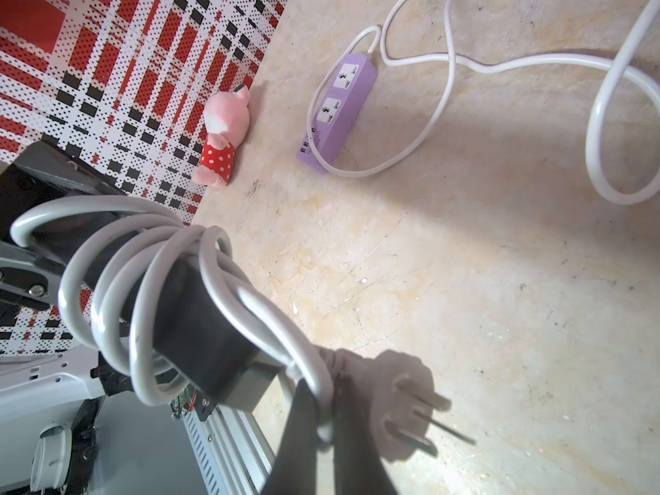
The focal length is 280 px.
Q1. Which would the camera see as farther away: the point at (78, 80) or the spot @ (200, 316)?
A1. the point at (78, 80)

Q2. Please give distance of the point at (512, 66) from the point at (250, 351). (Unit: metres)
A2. roughly 0.350 m

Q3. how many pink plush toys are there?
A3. There is one pink plush toy.

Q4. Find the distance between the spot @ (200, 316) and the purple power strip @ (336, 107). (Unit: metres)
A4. roughly 0.363 m

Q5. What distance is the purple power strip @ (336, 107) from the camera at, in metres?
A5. roughly 0.393 m

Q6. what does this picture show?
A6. A wrist view of a gripper wrapped in a pale cable with a three-pin plug, above a beige surface with a purple power strip and a pink plush toy on it.

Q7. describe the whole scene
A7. A plug hangs at the end of a pale cable that is coiled around a dark gripper, over a worn beige surface. Further off are a purple power strip, a loose white cable and a pink plush toy next to a red, white and black checked cloth. Some grey and white equipment is at the lower left.

